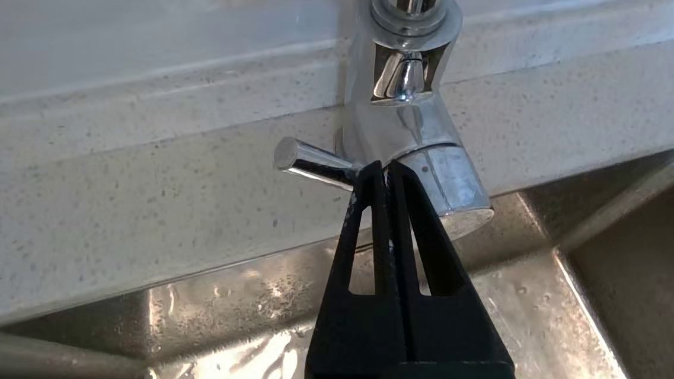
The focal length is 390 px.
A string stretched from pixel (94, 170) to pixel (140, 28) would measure 0.104 metres.
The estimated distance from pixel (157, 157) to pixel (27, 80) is 0.090 metres.
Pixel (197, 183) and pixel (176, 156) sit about 0.032 metres from each other.
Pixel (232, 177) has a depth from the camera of 0.271 metres.
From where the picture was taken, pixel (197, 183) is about 0.268 metres away.
